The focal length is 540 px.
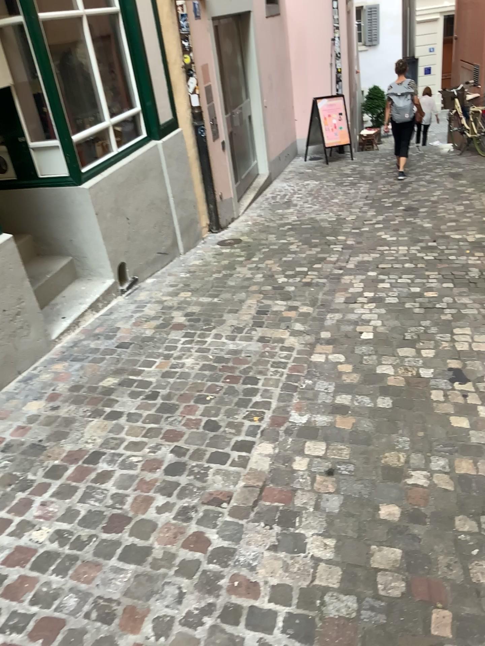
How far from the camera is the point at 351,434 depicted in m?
2.40

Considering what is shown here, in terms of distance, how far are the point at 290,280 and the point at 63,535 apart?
9.30ft

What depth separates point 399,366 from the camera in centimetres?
291

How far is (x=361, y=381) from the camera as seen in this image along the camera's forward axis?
9.24 ft

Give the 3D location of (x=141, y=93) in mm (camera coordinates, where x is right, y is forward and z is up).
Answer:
(-850, 4582, 1897)

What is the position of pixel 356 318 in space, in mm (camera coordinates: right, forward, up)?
(759, 3557, -13)

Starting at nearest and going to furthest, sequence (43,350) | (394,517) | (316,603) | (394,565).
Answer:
(316,603) < (394,565) < (394,517) < (43,350)

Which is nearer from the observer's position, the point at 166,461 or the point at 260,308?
the point at 166,461

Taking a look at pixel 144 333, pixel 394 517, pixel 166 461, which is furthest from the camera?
pixel 144 333

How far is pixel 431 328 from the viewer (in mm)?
3291

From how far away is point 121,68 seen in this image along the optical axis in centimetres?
434

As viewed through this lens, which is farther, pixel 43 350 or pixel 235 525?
pixel 43 350

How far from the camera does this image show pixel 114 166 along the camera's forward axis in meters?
4.08

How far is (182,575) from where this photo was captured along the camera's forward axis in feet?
5.76

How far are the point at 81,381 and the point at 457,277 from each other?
284cm

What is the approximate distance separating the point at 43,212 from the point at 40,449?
2.13 metres

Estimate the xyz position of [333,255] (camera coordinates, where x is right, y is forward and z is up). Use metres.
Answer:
(0.84, 4.91, 0.56)

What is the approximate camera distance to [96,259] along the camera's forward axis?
158 inches

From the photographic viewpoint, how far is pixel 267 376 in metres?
2.94

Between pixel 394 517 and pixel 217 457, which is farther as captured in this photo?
pixel 217 457

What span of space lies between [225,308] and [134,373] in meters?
1.04

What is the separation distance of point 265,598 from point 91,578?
0.58 meters

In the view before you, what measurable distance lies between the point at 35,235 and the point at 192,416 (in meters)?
2.12
